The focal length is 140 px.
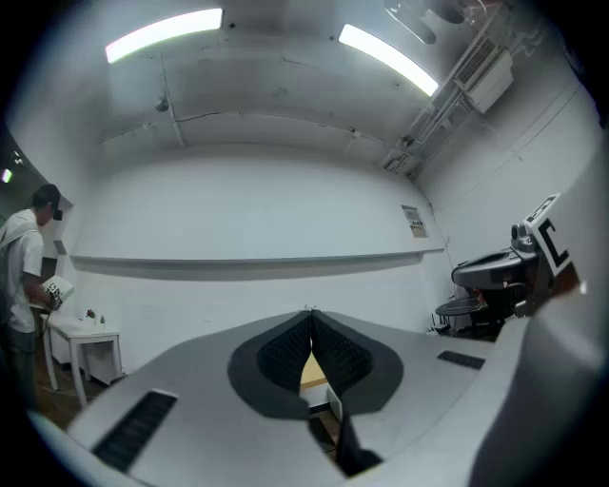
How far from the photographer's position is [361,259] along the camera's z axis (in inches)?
61.21

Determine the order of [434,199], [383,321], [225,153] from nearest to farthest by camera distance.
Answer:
[383,321] < [225,153] < [434,199]

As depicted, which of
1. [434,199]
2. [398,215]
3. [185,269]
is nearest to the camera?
[185,269]

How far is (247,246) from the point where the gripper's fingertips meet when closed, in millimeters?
1138

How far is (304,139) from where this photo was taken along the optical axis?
1724 millimetres

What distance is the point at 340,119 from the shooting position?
1563 millimetres

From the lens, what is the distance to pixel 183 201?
44.51 inches

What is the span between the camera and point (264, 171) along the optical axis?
4.960 ft

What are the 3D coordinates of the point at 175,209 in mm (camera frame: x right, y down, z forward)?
(-1260, -311, 1078)

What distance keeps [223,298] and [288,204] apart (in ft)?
3.476

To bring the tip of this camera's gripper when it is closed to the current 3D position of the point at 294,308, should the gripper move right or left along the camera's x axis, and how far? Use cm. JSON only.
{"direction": "left", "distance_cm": 11.6}

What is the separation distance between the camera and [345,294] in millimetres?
1343

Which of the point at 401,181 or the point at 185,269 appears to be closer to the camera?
the point at 185,269

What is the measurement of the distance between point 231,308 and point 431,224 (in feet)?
9.955

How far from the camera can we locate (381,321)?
51.41 inches

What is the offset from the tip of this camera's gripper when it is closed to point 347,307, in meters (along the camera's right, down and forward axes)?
(0.387, 0.584, 1.183)

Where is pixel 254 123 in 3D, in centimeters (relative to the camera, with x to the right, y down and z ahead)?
(-64.5, -146.8, 141.3)

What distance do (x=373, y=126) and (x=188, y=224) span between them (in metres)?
2.596

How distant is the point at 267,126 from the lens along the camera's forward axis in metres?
1.483

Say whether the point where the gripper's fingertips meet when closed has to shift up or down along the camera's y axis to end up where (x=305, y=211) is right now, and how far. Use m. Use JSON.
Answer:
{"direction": "up", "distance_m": 0.360}

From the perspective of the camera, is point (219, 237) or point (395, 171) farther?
point (395, 171)

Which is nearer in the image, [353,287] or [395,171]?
[353,287]

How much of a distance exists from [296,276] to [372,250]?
32.77 inches

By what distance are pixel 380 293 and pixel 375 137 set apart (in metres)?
2.133

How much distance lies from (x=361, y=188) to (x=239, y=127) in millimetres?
1779

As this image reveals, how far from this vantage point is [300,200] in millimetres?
1465

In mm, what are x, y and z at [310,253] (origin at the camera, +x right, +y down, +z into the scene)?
(33, 101, 1253)
